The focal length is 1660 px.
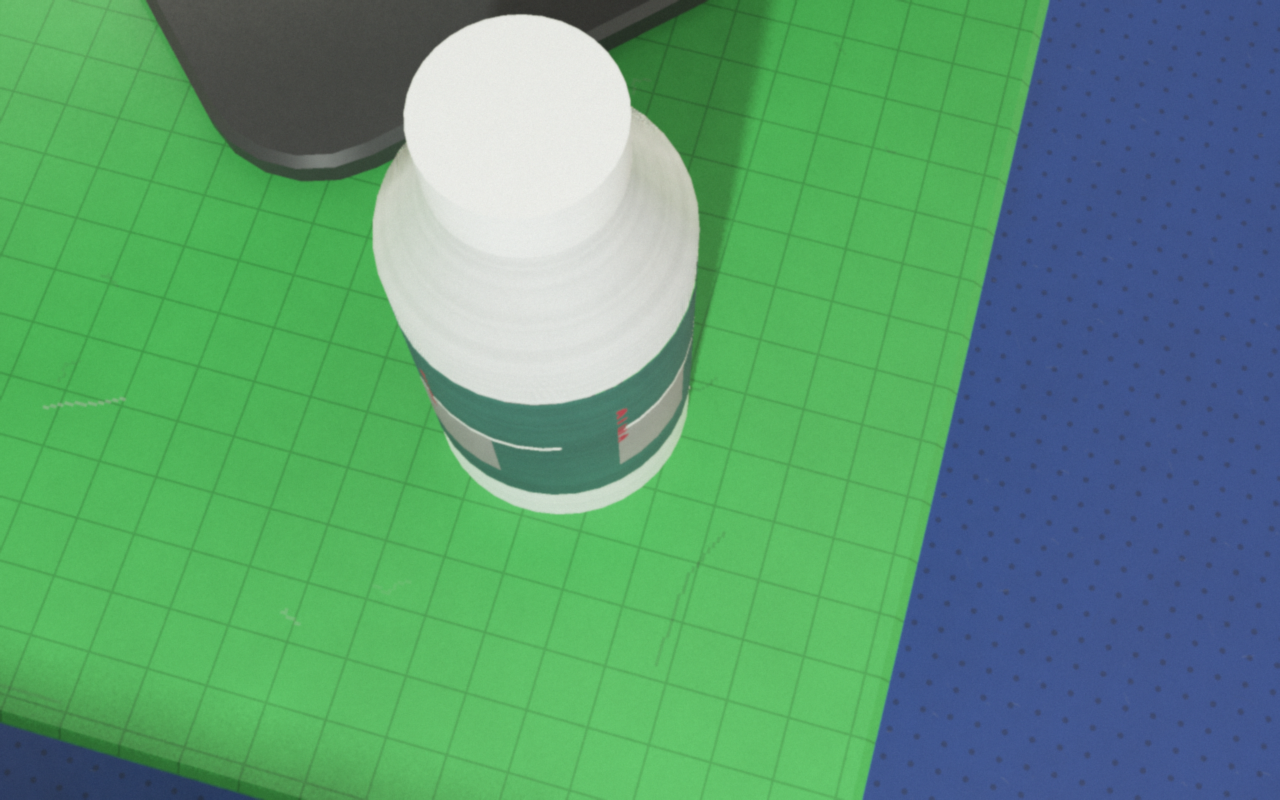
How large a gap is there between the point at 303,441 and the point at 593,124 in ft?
0.435

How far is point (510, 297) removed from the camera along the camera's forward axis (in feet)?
0.769

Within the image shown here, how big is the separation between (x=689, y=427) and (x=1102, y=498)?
77.5 cm

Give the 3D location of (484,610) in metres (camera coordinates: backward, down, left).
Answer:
(-0.317, 0.040, 0.030)

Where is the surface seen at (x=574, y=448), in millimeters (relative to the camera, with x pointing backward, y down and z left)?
(-281, 8, 11)

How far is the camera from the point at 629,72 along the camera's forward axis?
353 millimetres

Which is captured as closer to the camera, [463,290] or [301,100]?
[463,290]

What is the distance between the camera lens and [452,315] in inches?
9.47

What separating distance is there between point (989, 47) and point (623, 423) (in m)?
0.134

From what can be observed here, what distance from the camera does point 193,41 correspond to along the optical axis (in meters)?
0.345

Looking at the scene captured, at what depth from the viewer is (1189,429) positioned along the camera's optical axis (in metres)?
1.061

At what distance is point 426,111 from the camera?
0.219 meters

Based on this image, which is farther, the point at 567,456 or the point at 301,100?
the point at 301,100

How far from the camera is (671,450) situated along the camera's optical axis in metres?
0.324

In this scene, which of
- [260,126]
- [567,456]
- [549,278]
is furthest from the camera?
[260,126]

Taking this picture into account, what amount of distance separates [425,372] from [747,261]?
0.093 meters

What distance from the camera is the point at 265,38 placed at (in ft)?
1.131

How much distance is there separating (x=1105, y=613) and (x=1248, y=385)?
0.182 metres

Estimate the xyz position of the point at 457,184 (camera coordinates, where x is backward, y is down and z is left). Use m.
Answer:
(-0.216, -0.028, 0.024)

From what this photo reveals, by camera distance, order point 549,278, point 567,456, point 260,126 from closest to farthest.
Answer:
point 549,278 < point 567,456 < point 260,126

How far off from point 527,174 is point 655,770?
13.5 cm

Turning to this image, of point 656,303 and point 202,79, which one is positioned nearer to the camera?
point 656,303

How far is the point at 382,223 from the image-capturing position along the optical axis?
249mm
